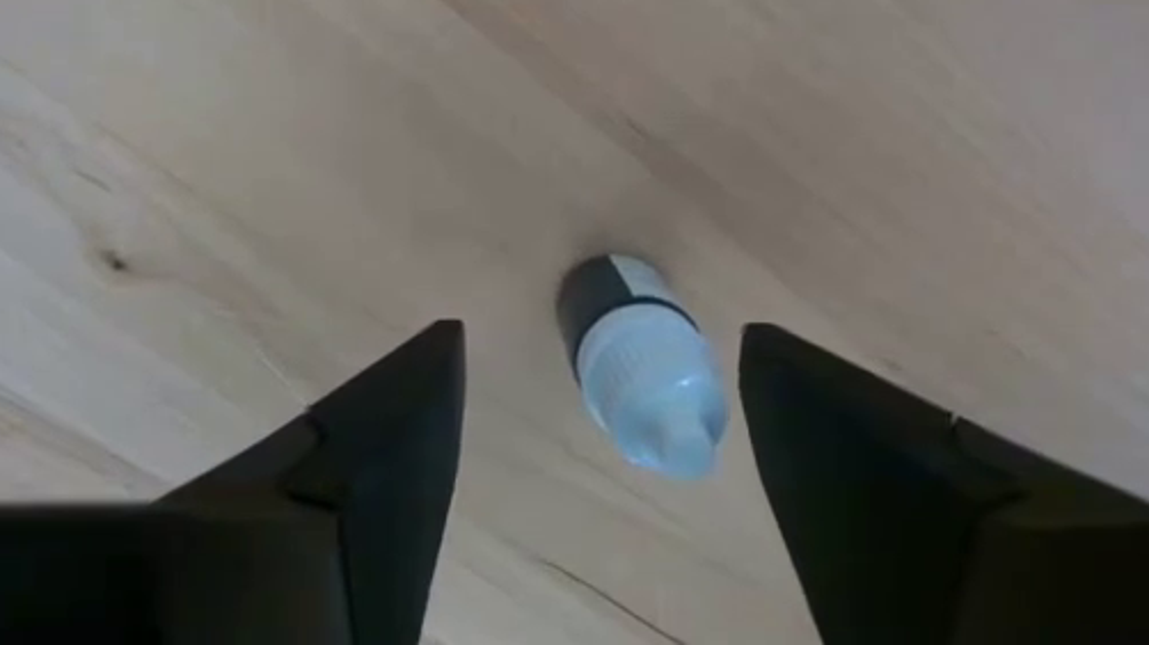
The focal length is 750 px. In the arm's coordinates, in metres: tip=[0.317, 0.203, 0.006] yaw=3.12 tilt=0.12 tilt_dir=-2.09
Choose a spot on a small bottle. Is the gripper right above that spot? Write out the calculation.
Small bottle: pixel (639, 346)
Going straight down, the gripper lands at: (614, 357)
Error right in the image ~ 0.001 m
Error up in the image ~ 0.008 m
Image right, in the arm's axes = (cos(yaw), sin(yaw)) = (cos(3.12), sin(3.12)) = (-1.000, 0.022)
Image up, in the arm's axes = (-sin(yaw), cos(yaw)) = (-0.022, -1.000)
Move = error right * image right + error up * image up = 0.001 * (-1.000, 0.022) + 0.008 * (-0.022, -1.000) = (-0.001, -0.008) m
Goal = tip + move = (0.317, 0.203) + (-0.001, -0.008) = (0.316, 0.195) m
Distance to move = sqrt((-0.001)**2 + (-0.008)**2) = 0.008 m
Lined up (within 0.02 m)? 0.008 < 0.02, so yes
